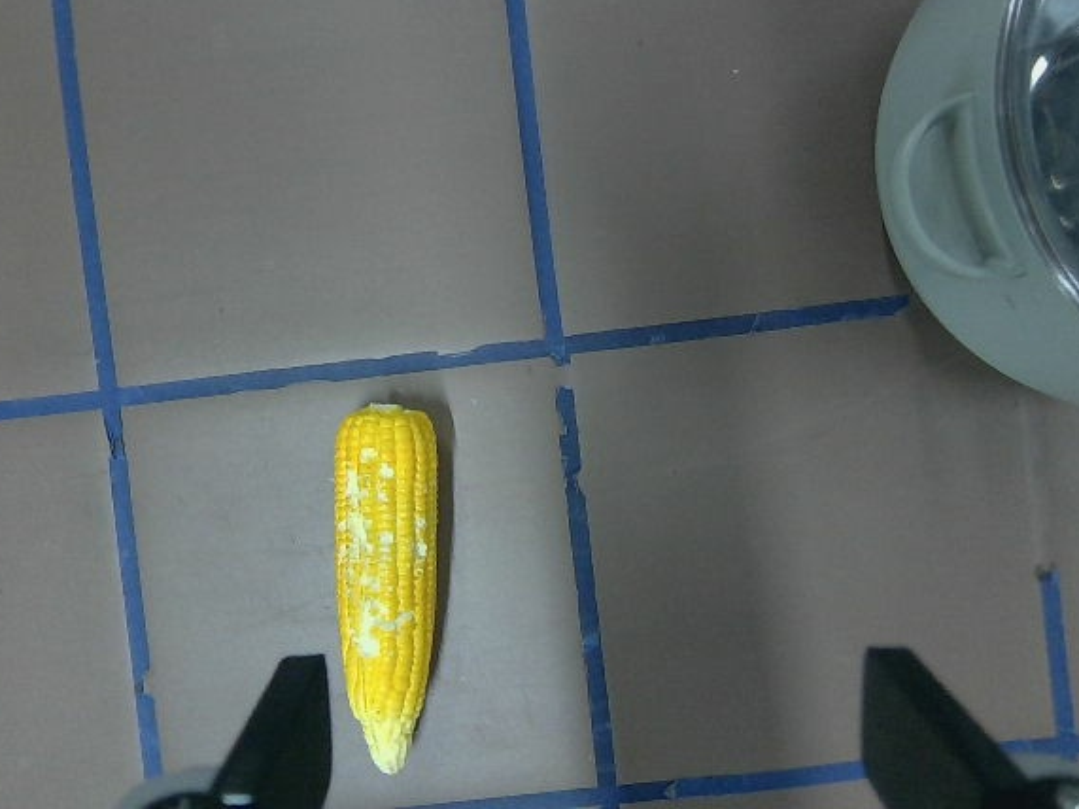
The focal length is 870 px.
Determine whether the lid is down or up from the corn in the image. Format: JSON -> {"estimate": "up"}
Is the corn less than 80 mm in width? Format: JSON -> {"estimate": true}
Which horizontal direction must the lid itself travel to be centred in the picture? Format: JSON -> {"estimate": "left"}
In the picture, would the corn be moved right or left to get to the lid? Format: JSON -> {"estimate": "right"}
